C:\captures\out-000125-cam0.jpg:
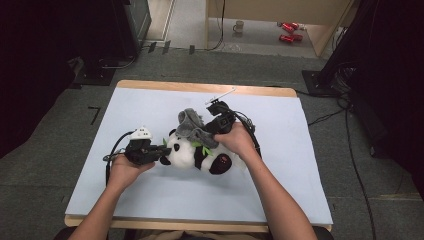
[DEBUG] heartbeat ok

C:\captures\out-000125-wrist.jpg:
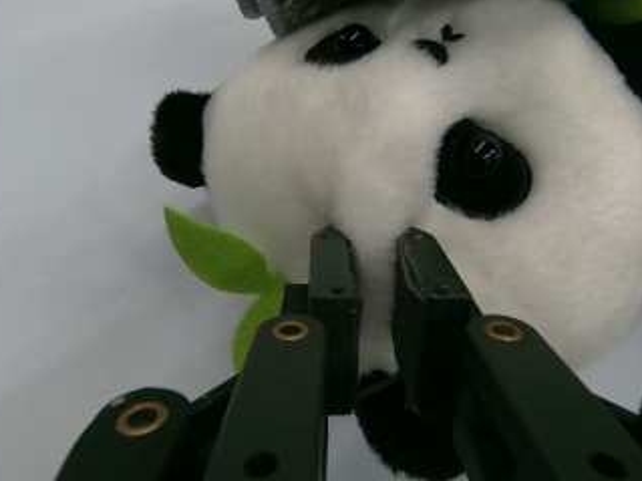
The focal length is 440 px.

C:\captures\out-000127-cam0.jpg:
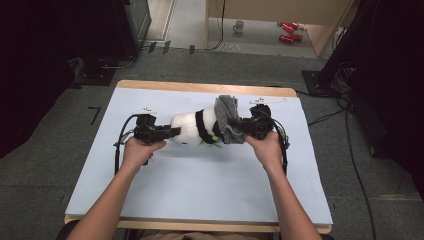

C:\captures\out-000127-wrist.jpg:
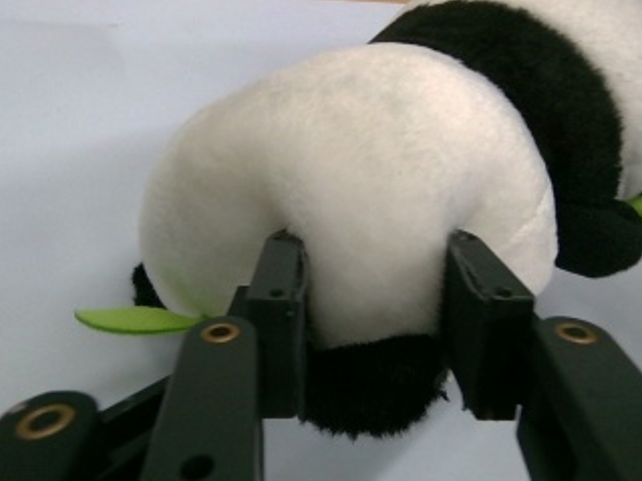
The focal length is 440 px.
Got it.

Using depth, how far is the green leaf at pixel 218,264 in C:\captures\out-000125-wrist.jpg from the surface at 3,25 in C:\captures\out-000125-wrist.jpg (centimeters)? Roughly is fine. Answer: 18
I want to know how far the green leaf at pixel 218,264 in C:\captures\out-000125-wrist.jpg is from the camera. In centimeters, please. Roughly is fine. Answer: 14
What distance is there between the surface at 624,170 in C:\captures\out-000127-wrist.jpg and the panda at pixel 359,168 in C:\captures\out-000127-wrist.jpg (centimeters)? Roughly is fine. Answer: 11
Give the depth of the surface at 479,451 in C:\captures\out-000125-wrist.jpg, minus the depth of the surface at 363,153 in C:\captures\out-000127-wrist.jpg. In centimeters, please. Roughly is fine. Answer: -4
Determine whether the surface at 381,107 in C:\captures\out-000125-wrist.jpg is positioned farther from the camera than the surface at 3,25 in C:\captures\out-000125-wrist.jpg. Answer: No
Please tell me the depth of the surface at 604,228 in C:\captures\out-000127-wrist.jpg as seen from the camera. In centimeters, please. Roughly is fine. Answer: 15
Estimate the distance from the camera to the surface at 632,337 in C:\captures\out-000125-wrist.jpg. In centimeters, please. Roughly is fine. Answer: 19
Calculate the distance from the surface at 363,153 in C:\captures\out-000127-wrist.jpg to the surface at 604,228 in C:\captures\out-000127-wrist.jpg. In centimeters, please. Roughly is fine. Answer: 10
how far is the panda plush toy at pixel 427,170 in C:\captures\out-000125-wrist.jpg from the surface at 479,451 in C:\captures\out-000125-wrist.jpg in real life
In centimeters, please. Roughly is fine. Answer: 7
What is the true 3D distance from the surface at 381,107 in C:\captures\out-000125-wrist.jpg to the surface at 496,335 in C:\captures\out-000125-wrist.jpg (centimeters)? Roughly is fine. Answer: 6
